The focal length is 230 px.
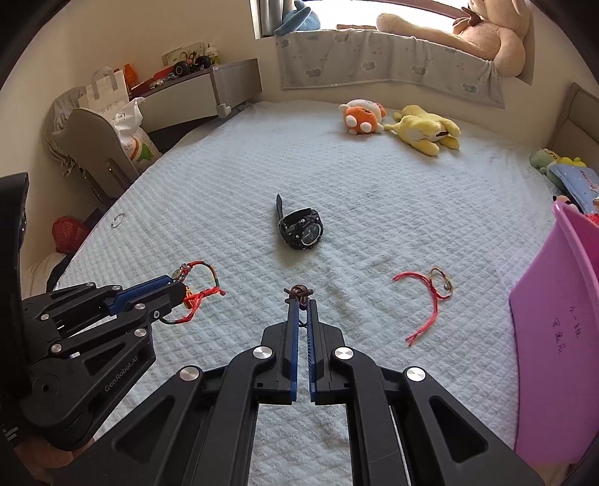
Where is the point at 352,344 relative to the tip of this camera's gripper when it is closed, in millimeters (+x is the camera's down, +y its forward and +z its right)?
(71, 130, 62)

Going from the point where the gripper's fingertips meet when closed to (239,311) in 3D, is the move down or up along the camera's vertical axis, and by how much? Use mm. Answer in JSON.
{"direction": "down", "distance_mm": 41}

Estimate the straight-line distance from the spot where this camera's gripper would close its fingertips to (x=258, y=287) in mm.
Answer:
206

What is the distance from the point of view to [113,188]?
27.61 inches

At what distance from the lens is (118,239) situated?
0.422m

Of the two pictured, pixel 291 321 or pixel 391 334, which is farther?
pixel 391 334

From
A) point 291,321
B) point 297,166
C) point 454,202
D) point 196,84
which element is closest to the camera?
point 291,321

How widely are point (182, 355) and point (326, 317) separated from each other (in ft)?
0.665

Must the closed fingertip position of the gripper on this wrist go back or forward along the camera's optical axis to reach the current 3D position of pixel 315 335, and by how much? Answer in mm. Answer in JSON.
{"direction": "back", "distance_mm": 36}

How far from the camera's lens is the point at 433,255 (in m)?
0.336

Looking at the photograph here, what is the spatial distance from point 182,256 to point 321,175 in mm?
332

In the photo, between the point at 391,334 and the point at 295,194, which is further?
the point at 295,194

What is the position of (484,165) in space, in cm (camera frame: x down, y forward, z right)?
(-29.8, 53.6, 60.7)

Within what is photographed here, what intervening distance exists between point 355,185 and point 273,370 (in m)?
0.450

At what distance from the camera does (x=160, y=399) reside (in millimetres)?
51

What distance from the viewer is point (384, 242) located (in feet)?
1.193

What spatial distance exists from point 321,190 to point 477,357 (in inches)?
16.17

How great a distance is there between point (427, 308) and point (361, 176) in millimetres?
325

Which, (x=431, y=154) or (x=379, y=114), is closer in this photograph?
(x=431, y=154)

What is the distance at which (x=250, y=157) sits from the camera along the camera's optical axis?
1.891 ft

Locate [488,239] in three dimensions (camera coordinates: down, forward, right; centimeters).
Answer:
(-3.3, 34.9, 37.7)

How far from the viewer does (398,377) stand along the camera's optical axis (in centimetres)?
7.0

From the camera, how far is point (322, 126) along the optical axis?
2.276ft

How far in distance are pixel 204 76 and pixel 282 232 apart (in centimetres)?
71.6

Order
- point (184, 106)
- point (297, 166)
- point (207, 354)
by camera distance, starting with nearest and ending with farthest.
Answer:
point (207, 354), point (297, 166), point (184, 106)

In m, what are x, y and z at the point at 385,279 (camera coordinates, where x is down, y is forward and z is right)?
(0.035, 0.319, 0.123)

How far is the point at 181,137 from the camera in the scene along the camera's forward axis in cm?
81.6
